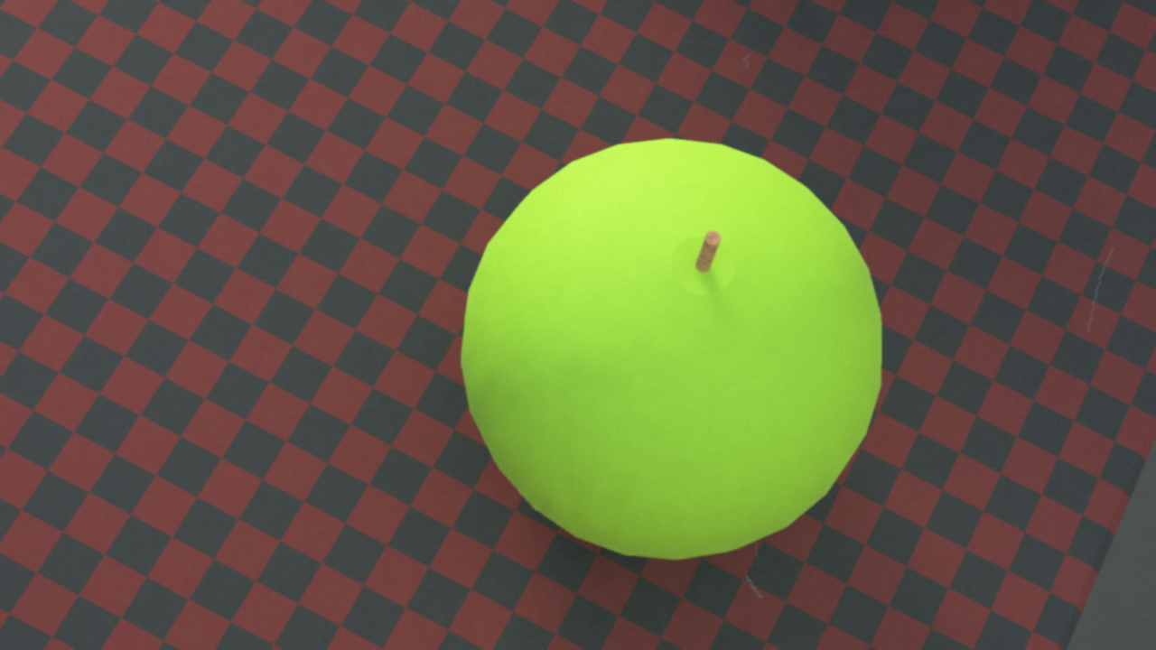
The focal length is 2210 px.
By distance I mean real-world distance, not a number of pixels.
The straight-line distance between point (550, 319) and point (965, 637) is 11 centimeters.
The distance from the camera to point (666, 466) is 35 centimeters.
Straight-line distance, point (855, 466) to point (666, 466): 7 centimeters.
As far as I can tell, point (542, 261) is 36 centimeters from the camera.
Measured point to point, point (602, 509) and point (731, 254) are 5 centimeters apart.
The photo places point (731, 254) at a depth of 36 centimeters.
The distance between the lens and point (602, 509) is 36 centimeters.
Point (550, 319) is at a depth of 36 centimeters.
